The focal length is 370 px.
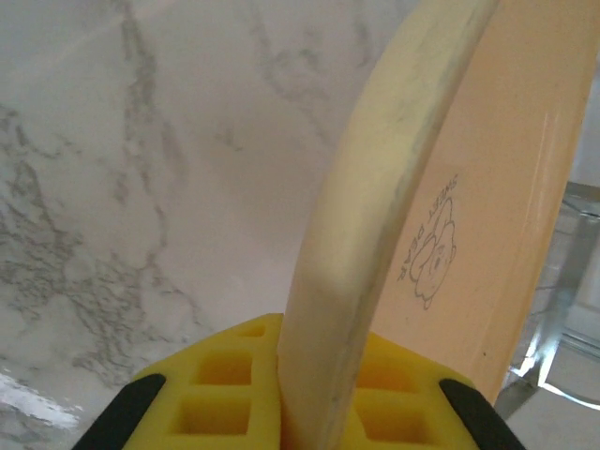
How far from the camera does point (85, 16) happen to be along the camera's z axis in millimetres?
121

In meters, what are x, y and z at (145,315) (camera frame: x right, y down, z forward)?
(-0.070, 0.042, 0.166)

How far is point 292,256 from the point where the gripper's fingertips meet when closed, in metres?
0.122

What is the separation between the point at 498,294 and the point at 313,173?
0.115m

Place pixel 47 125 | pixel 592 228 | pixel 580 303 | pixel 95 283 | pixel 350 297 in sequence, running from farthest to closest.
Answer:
pixel 580 303 → pixel 592 228 → pixel 95 283 → pixel 47 125 → pixel 350 297

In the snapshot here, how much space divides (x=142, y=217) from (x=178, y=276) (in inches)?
1.35

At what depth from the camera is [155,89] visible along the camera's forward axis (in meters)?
0.142

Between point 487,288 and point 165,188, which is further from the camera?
point 487,288

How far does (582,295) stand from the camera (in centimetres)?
73.9

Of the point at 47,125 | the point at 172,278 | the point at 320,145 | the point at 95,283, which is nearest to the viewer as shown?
the point at 47,125

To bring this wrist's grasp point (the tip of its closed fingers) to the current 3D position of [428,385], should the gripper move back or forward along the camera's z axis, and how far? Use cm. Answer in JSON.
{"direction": "back", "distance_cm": 3.4}

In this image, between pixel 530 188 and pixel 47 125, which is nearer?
pixel 47 125

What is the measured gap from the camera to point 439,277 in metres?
0.144

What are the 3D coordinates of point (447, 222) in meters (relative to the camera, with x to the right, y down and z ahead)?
(0.056, 0.000, 0.137)

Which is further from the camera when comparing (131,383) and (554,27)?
(554,27)

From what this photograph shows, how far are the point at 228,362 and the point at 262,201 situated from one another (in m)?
0.127

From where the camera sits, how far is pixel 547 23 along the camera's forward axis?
0.424 ft

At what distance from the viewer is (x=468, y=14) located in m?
0.055

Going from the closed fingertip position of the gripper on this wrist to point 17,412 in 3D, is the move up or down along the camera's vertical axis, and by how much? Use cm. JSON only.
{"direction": "down", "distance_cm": 4.4}

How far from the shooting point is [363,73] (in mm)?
212

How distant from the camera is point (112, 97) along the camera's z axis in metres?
0.133

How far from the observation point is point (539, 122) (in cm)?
16.0

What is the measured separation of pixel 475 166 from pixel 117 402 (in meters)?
0.135

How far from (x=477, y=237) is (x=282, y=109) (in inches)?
4.30

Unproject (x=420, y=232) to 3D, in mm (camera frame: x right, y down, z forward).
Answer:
(42, 3, 126)

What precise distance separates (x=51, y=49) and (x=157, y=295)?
0.103 meters

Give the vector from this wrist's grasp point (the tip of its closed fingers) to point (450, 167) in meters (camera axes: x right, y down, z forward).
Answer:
(0.052, -0.049, 0.032)
